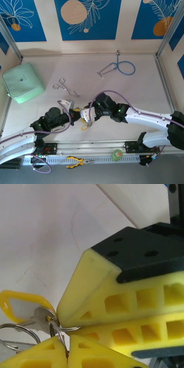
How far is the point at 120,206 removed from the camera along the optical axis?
722 millimetres

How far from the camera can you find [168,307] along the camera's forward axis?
0.295 ft

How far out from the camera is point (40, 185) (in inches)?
17.80

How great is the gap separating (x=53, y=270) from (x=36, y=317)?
219 millimetres

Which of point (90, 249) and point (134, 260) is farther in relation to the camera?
point (90, 249)

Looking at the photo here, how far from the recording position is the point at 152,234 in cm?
10.5

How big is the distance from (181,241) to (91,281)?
41 mm

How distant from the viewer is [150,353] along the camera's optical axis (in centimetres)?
10.2

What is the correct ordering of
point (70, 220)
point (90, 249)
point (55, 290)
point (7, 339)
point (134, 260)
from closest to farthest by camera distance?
point (134, 260) < point (90, 249) < point (7, 339) < point (55, 290) < point (70, 220)

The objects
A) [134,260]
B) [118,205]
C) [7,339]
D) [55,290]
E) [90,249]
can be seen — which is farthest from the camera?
[118,205]

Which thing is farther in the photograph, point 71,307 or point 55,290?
point 55,290

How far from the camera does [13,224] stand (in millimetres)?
327

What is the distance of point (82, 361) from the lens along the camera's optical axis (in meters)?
0.07

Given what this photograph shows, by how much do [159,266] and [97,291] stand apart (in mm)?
26

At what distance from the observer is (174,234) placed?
0.12 metres

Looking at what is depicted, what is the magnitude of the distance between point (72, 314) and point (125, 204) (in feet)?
2.25

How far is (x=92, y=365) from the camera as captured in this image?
7.4 centimetres

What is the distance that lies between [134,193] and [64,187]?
0.900 feet

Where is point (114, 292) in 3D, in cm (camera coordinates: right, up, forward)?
(0.9, -0.7, 8.6)

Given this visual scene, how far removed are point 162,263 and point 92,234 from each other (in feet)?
1.30

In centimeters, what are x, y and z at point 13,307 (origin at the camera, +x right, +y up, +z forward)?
(-4.6, -1.8, 11.6)

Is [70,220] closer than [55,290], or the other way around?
[55,290]

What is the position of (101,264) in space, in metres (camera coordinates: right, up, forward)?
(0.004, 0.005, 0.090)
